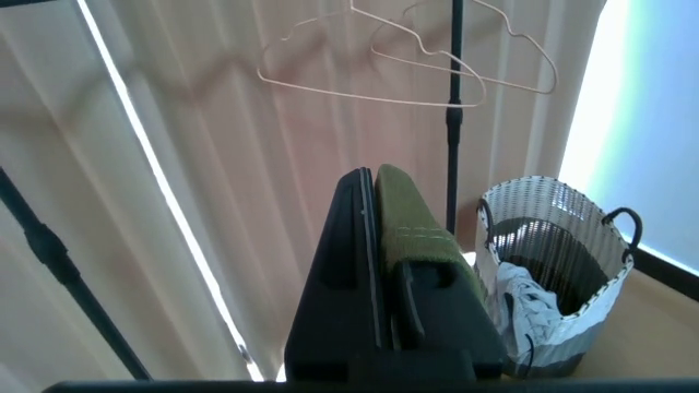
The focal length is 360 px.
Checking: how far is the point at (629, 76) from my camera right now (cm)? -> ~108.3 cm
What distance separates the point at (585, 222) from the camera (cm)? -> ~94.2 cm
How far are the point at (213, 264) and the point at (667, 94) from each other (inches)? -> ~52.1 in
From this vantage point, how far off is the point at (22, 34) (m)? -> ~0.469 m
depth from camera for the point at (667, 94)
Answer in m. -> ~1.018 m
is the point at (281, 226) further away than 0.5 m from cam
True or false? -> True
